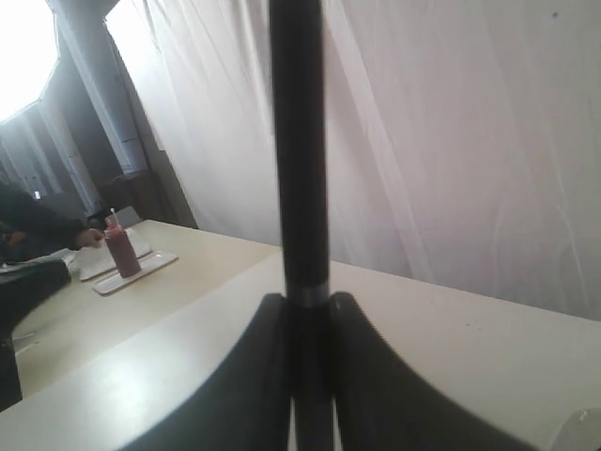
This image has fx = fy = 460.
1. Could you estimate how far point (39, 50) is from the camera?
Roughly 2.37 m
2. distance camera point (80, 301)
Roughly 1.55 m
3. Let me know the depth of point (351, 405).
Roughly 0.08 m
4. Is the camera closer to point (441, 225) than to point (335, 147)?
Yep
